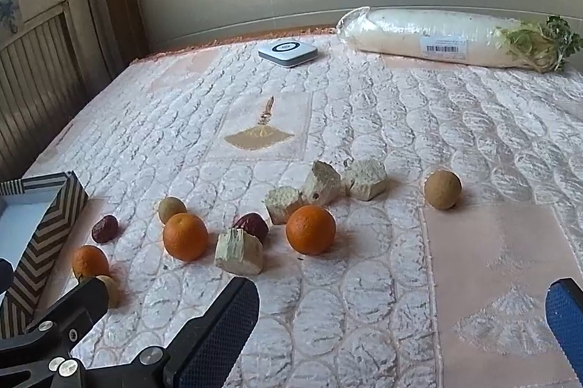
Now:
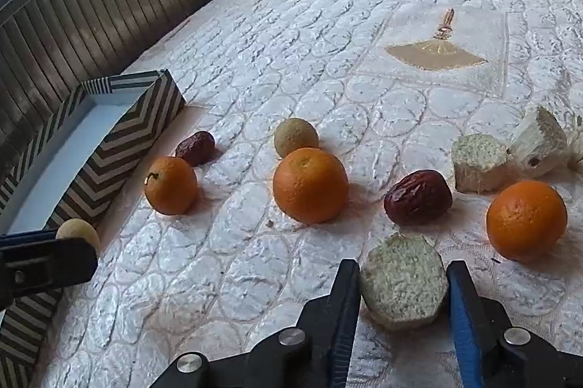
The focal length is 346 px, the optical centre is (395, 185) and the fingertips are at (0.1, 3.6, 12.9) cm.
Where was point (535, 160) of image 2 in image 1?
[316, 195]
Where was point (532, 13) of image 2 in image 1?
[333, 88]
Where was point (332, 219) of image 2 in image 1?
[202, 256]
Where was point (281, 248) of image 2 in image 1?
[175, 279]
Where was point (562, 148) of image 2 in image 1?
[333, 184]
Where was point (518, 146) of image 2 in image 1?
[305, 188]
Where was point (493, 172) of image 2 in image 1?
[290, 208]
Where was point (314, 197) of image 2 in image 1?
[188, 242]
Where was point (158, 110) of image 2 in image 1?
[71, 203]
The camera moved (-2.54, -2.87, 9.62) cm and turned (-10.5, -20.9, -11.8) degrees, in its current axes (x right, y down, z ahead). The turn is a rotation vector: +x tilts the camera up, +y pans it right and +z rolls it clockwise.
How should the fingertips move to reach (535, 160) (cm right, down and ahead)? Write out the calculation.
Same point in image 1: (316, 195)
Lens distortion: too large to triangulate
Depth by eye: about 14.5 cm
Right of the camera: about 6.2 cm
Down from the camera: about -1.1 cm
From the fingertips = (right, down, depth) - fingertips = (6.2, -1.1, 14.5) - (0.1, 3.6, 12.9) = (6.1, -4.7, 1.6) cm
Is that point where the fingertips would close? no
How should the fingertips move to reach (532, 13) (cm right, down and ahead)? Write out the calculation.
Same point in image 1: (333, 88)
Lens distortion: too large to triangulate
Depth by eye: about 26.5 cm
Right of the camera: about 12.3 cm
Down from the camera: about -15.4 cm
From the fingertips = (right, down, depth) - fingertips = (12.3, -15.4, 26.5) - (0.1, 3.6, 12.9) = (12.2, -19.0, 13.6) cm
Is that point where the fingertips would close? no
